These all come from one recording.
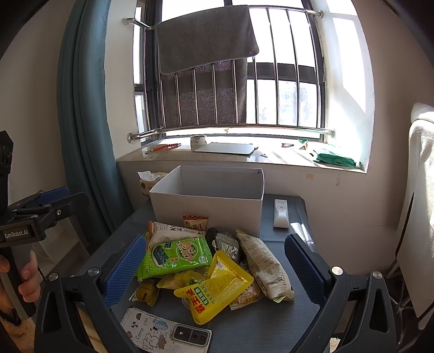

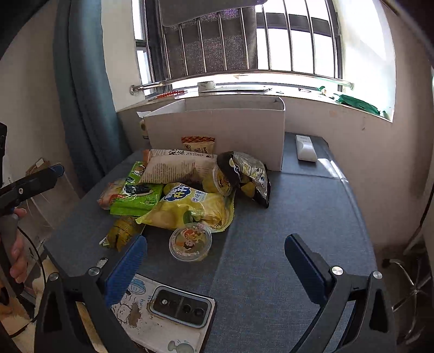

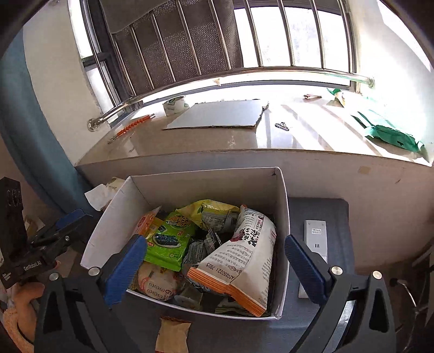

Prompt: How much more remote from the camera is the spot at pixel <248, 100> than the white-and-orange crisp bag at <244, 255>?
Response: about 327 millimeters

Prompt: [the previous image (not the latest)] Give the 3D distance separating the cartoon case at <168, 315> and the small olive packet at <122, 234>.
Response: about 114 millimeters

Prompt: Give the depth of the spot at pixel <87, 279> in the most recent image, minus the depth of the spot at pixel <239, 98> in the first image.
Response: -843 millimeters

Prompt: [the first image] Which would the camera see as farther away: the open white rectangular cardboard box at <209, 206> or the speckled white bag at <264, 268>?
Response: the open white rectangular cardboard box

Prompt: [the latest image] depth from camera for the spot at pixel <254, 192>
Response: about 269 millimeters

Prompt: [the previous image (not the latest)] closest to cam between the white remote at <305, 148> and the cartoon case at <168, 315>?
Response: the cartoon case

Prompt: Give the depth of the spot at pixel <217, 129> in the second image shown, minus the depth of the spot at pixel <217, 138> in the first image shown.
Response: -751 millimeters

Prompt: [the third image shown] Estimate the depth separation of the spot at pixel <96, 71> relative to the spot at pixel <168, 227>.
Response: about 249 millimeters

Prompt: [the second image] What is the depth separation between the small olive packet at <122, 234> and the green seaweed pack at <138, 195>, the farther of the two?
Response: about 60 millimeters

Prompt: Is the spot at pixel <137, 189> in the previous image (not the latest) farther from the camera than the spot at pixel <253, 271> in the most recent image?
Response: yes

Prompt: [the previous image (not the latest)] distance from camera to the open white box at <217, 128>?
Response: about 294 millimeters

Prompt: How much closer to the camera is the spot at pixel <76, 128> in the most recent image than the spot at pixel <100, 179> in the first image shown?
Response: 147 millimeters

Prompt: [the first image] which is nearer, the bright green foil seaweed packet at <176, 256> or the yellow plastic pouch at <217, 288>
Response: the yellow plastic pouch

